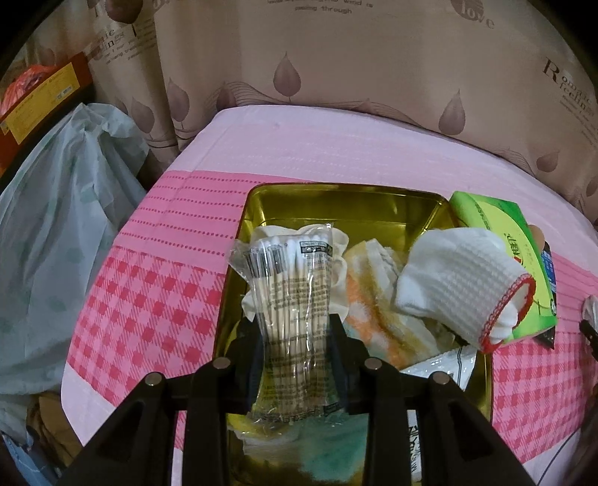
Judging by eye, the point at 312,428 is 0.089 m from the camera.
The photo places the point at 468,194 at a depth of 0.153 m.
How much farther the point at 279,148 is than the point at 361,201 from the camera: 0.099 m.
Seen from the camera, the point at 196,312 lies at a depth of 0.179 m.
